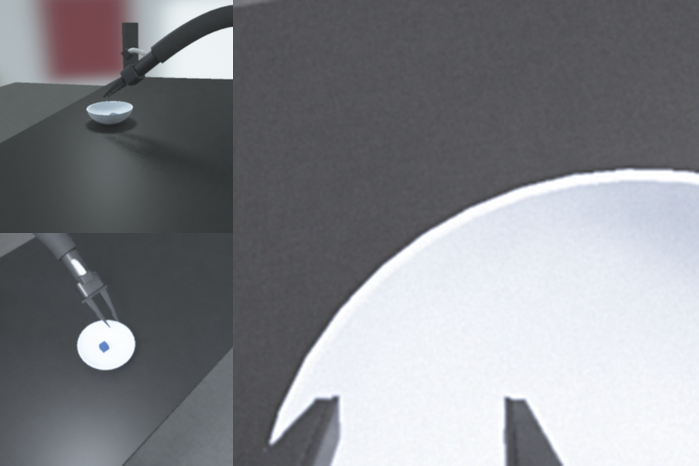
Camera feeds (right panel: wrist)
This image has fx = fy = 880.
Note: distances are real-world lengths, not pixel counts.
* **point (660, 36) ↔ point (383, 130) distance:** 0.12 metres
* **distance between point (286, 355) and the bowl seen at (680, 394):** 0.13 metres
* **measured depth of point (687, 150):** 0.32 metres
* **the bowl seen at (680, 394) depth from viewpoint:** 0.26 metres
